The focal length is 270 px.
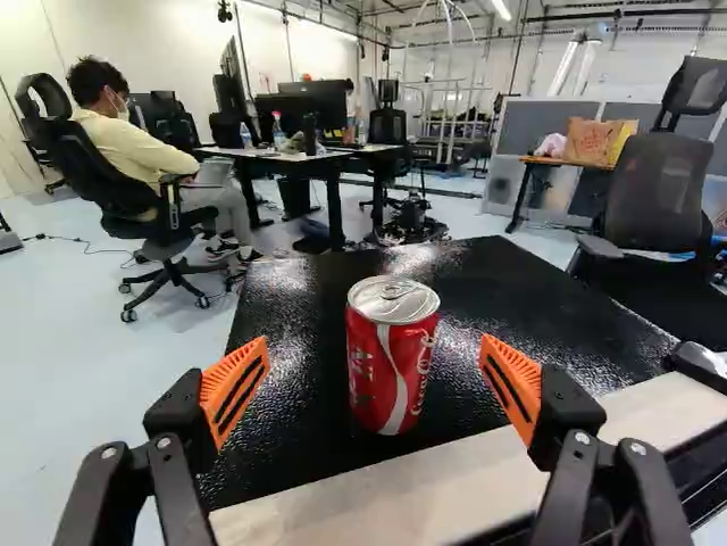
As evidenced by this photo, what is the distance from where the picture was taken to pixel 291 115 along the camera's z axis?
189.4cm

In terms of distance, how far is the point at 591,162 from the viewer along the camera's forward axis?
219.4cm

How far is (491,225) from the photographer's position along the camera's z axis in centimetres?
301.2

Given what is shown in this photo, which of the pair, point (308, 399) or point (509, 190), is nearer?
point (308, 399)

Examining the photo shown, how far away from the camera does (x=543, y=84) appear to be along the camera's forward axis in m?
5.777

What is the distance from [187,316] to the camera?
156.7cm

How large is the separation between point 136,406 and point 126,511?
136.9 centimetres

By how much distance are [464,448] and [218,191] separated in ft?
6.278

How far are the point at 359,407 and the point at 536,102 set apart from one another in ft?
11.340

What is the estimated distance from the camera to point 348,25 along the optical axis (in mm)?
5988

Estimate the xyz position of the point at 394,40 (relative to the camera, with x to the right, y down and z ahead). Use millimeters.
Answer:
(459, -5446, 5962)

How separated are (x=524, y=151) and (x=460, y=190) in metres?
1.488

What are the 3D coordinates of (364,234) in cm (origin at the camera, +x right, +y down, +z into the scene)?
(-10.0, -49.8, 271.8)

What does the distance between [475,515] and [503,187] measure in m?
3.602

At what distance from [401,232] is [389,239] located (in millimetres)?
126

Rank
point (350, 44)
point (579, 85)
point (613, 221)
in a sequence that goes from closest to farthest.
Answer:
point (613, 221) < point (579, 85) < point (350, 44)

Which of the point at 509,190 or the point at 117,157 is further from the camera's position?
the point at 509,190

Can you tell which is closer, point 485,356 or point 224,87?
point 485,356

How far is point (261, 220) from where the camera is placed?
310.2 centimetres

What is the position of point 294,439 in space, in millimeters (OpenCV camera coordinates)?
(-56, 109, 190)

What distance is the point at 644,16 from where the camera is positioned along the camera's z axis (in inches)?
195.27

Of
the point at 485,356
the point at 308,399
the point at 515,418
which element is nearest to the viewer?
the point at 515,418

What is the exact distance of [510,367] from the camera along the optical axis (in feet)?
0.469
